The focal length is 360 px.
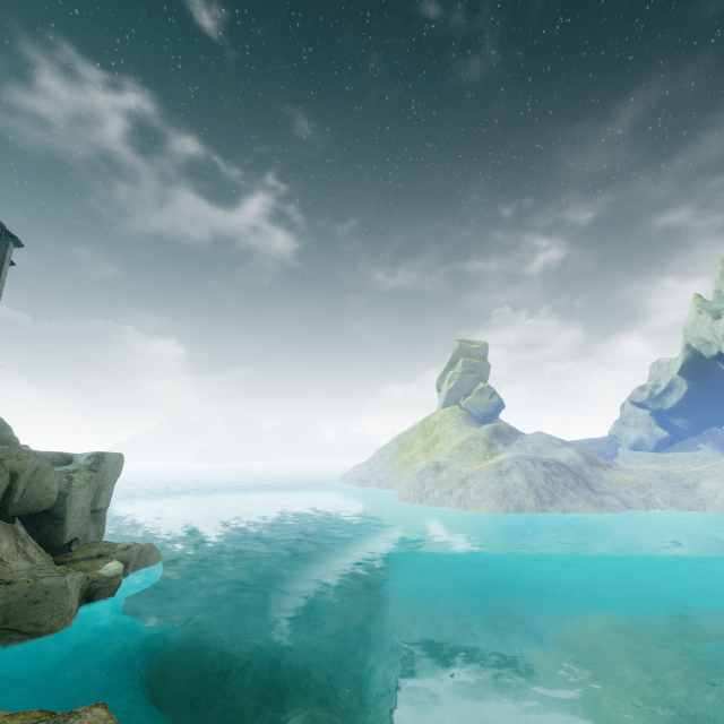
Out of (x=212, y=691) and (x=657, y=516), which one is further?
(x=657, y=516)

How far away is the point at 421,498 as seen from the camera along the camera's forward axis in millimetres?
36094

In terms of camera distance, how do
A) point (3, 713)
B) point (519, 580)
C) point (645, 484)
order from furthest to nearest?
1. point (645, 484)
2. point (519, 580)
3. point (3, 713)

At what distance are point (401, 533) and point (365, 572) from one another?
541 cm

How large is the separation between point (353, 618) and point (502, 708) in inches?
413

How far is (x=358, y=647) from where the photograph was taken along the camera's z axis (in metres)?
22.7

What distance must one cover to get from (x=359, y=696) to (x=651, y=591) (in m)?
17.8

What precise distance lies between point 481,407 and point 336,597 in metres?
39.0

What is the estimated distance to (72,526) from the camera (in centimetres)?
1669

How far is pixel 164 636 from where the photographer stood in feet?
60.5

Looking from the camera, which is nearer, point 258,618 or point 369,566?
point 258,618

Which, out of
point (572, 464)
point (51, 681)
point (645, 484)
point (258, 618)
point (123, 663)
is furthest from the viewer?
point (572, 464)

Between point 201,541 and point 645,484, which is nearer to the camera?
point 645,484

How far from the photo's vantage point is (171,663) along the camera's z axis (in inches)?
697

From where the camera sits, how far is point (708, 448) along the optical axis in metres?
49.5

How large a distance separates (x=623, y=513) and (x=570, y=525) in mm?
5429

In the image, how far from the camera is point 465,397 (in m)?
63.2

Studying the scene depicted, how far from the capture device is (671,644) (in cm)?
1781

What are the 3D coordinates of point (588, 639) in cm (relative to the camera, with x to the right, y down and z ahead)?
(1217, 1490, 1942)

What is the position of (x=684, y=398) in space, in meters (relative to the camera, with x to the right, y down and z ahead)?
(47.51, 5.41, 53.25)

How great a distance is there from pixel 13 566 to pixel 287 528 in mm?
41090

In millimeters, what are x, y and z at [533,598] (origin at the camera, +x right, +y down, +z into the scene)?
(10615, 14679, 22422)

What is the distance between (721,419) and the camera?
53.4m
